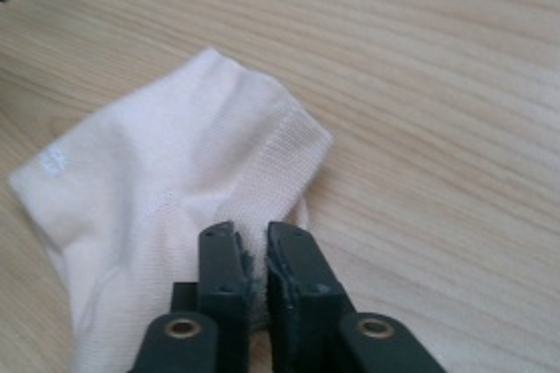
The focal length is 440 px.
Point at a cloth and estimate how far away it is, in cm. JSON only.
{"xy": [198, 154], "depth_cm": 11.2}
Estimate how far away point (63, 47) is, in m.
0.193
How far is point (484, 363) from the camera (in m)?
0.103
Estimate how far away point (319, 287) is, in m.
0.075
